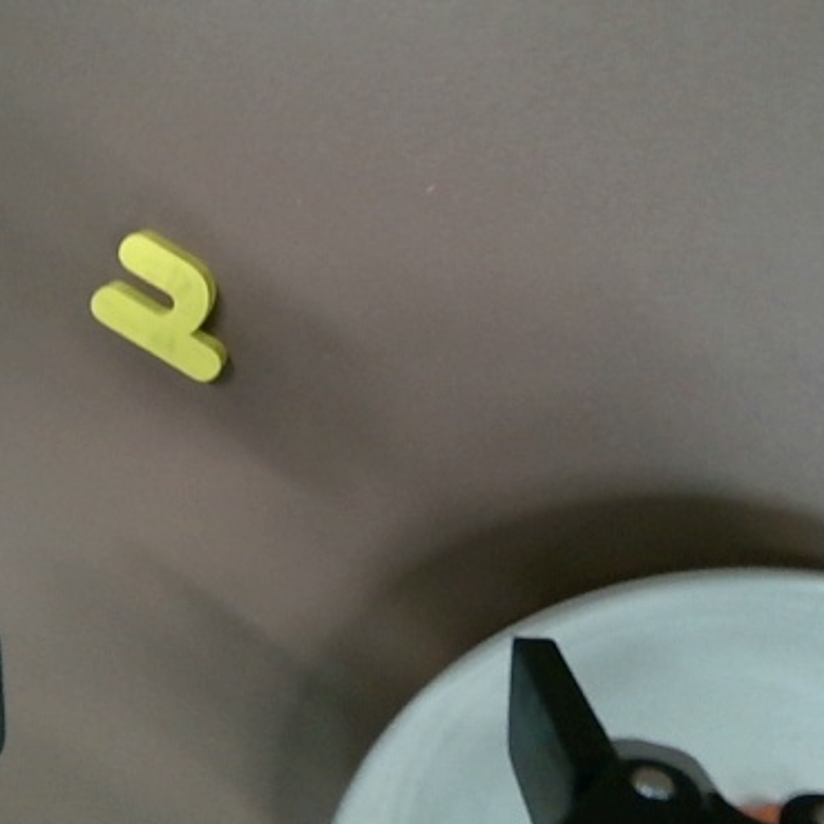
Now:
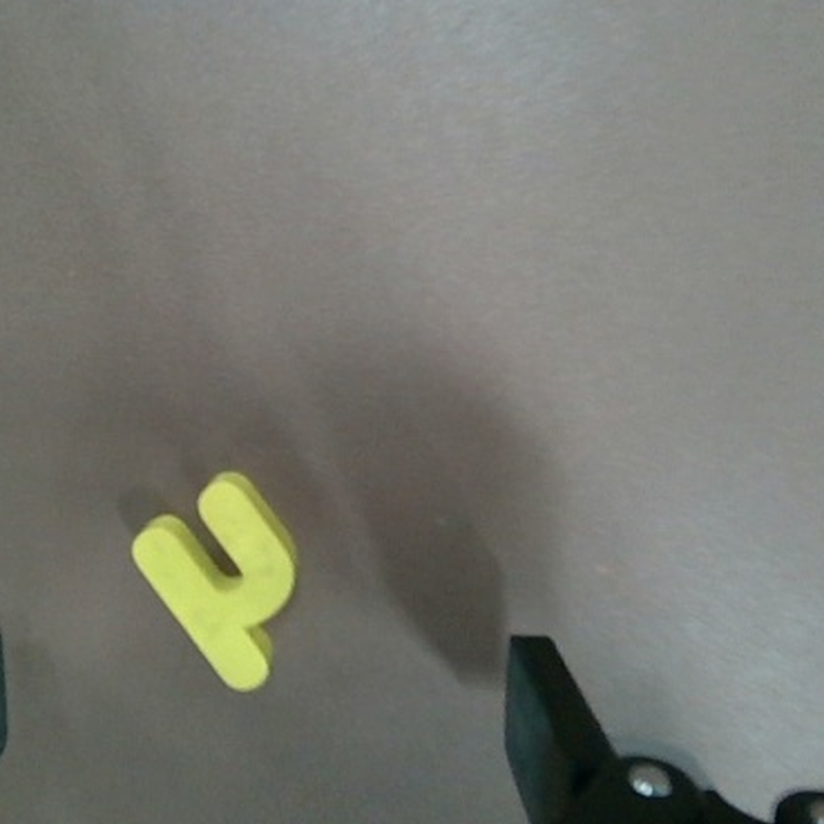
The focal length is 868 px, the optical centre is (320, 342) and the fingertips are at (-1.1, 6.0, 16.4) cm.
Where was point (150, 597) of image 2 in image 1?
[117, 339]
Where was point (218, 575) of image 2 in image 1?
[160, 306]
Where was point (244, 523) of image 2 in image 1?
[156, 259]
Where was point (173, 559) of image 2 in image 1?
[122, 307]
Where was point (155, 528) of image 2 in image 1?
[103, 290]
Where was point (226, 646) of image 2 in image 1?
[184, 352]
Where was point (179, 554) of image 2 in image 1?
[126, 302]
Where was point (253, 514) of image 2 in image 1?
[160, 251]
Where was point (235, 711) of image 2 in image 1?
[208, 403]
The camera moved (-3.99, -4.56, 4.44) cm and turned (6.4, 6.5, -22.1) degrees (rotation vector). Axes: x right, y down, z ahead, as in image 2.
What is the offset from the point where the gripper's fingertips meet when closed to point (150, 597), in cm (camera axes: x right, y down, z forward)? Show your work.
Match in image 1: (117, 339)
Lens distortion: small
Without the rotation = (117, 339) rotated by (-6.4, -6.5, 22.1) degrees = (10, 337)
Parallax in y = 337 - 597 = -260 px
Pixels from centre = 337 - 342 = -5 px
Depth = (focal length × move down - pixels from centre × move ahead) / parallax = (868 × (-4.56) - (-5) × 4.44) / (-260) = (-3958.08 - (-22.2)) / (-260) = -3935.88 / (-260) = 15.1 cm
Right of the camera = (x - centre x) × depth / focal length = (150 - 320) × 15.1 / 868 = -3.0 cm
Down from the camera = (y - centre y) × depth / focal length = (597 - 342) × 15.1 / 868 = 4.4 cm
Offset = (right, down, depth) - fingertips = (-3.0, 4.4, 15.1) - (-1.1, 6.0, 16.4) = (-1.9, -1.6, -1.3) cm
Is that point where the fingertips would close? maybe
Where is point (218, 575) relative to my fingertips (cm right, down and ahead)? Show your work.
Match in image 1: (160, 306)
Lens distortion: small
Without the rotation = (160, 306) rotated by (-6.4, -6.5, 22.1) degrees = (66, 323)
Parallax in y = 323 - 575 = -252 px
Pixels from centre = 323 - 342 = -19 px
Depth = (focal length × move down - pixels from centre × move ahead) / parallax = (868 × (-4.56) - (-19) × 4.44) / (-252) = (-3958.08 - (-84.36)) / (-252) = -3873.72 / (-252) = 15.4 cm
Right of the camera = (x - centre x) × depth / focal length = (218 - 320) × 15.4 / 868 = -1.8 cm
Down from the camera = (y - centre y) × depth / focal length = (575 - 342) × 15.4 / 868 = 4.1 cm
Offset = (right, down, depth) - fingertips = (-1.8, 4.1, 15.4) - (-1.1, 6.0, 16.4) = (-0.7, -1.9, -1.0) cm
Is that point where the fingertips would close? no
